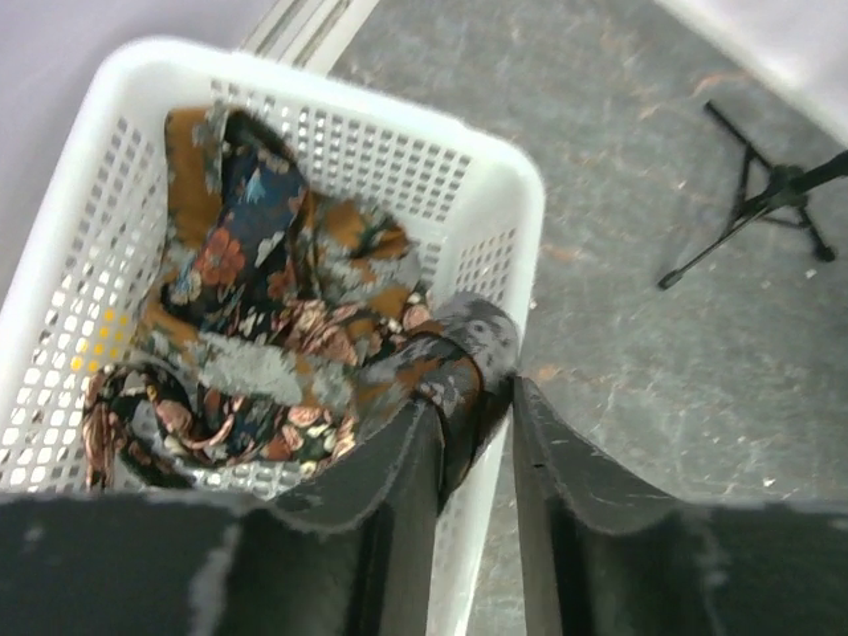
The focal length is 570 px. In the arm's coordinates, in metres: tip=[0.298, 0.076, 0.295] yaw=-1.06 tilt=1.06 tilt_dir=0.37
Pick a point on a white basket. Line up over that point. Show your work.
White basket: pixel (391, 153)
Where the gripper would land: (477, 391)
Offset right in the image ≈ -0.005 m
Offset up in the image ≈ 0.162 m
Image right, in the arm's axes = (cos(yaw), sin(yaw)) = (cos(-1.06), sin(-1.06)) = (0.489, -0.872)
Image up, in the arm's axes = (-sin(yaw), cos(yaw)) = (0.872, 0.489)
Move = offset right * image right + offset up * image up = -0.005 * (0.489, -0.872) + 0.162 * (0.872, 0.489) = (0.139, 0.084) m
New position = tip + move = (0.298, 0.076) + (0.139, 0.084) = (0.437, 0.160) m
Length of the move = sqrt(0.139^2 + 0.084^2) = 0.162 m
Lined up to begin with (within 0.02 m)? 0.162 >= 0.02, so no
